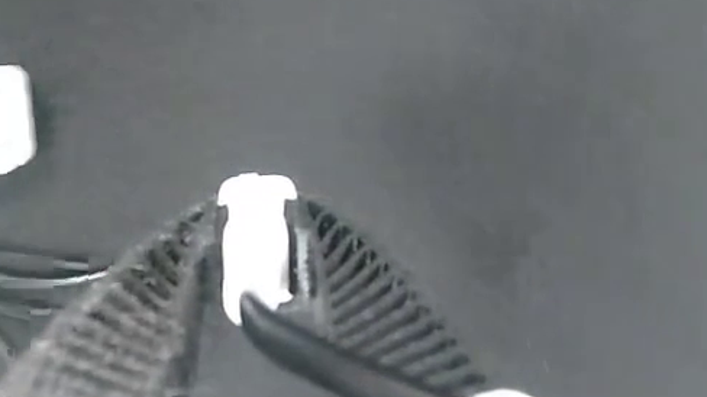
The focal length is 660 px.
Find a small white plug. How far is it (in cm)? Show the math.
Position in the image: (254, 257)
Endpoints: (222, 249), (290, 249)
Size in pixels = 290 - 222 = 68 px
True size ≈ 1.2 cm
Distance = focal length * true size / size in pixels = 660 * 1.2 / 68 = 11.6 cm
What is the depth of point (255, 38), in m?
0.22
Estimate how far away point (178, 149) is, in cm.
21.4
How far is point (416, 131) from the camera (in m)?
0.23
